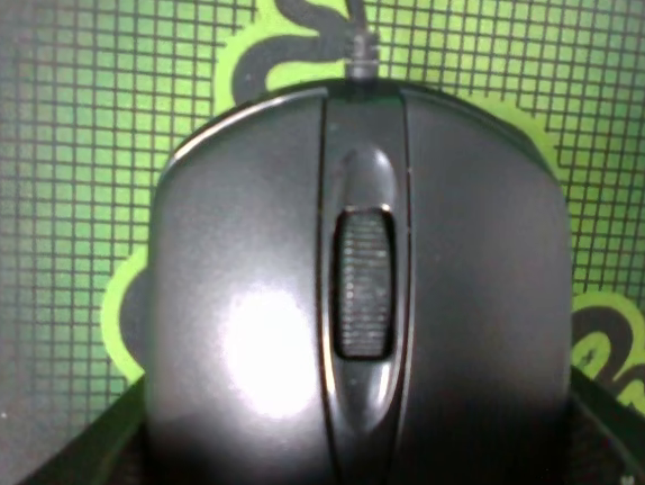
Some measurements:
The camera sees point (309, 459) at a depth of 82 mm.
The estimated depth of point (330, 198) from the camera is 85 mm.
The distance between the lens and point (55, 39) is 130 mm.
